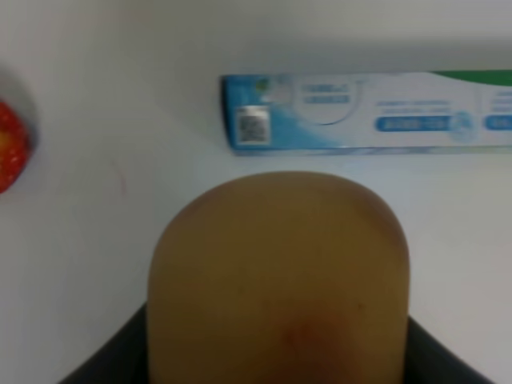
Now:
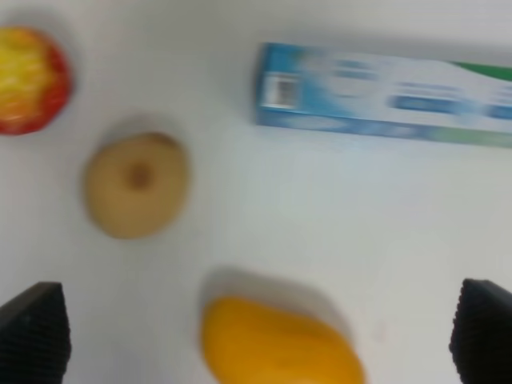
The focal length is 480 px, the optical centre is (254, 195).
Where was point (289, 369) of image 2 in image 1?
out of view
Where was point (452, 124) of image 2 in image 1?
[448, 142]
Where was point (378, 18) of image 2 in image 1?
[356, 24]
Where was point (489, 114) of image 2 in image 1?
[489, 126]
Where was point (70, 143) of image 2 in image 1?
[37, 200]
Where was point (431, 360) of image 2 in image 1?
out of view
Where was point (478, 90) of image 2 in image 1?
[474, 101]
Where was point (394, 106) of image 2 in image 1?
[381, 128]
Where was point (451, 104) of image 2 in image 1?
[444, 120]
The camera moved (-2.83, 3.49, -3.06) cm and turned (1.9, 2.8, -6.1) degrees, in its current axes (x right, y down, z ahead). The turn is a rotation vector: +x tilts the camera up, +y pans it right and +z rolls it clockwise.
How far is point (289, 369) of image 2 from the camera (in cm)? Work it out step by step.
In image 1: out of view, so can't triangulate
Estimated depth ≈ 27.8 cm
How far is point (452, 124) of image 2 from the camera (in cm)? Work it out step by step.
In image 1: (448, 142)
Lens distortion: small
Without the rotation = (448, 142) rotated by (-1.9, -2.8, 6.1) degrees = (424, 178)
Disparity in y = 178 - 124 = 54 px
Pixels from centre = 178 - 195 = -17 px
Depth = (focal length · move down - pixels from centre · move ahead) / disparity = (480 · 3.49 - (-17) · (-3.06)) / 54 = (1675.2 - 52.02) / 54 = 1623.18 / 54 = 30.1 cm
